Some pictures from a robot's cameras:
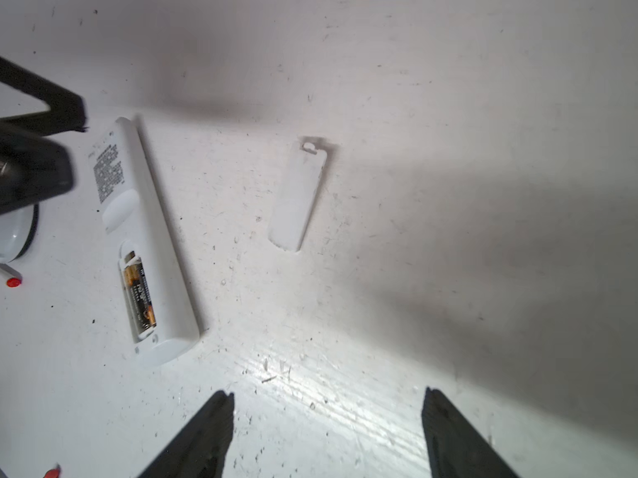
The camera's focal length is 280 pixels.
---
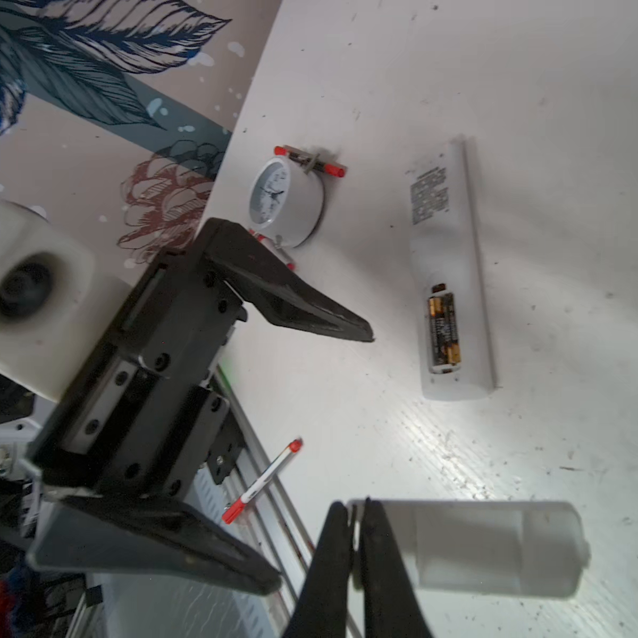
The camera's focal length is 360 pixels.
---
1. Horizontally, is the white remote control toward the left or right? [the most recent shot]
right
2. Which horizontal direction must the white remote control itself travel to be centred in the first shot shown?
right
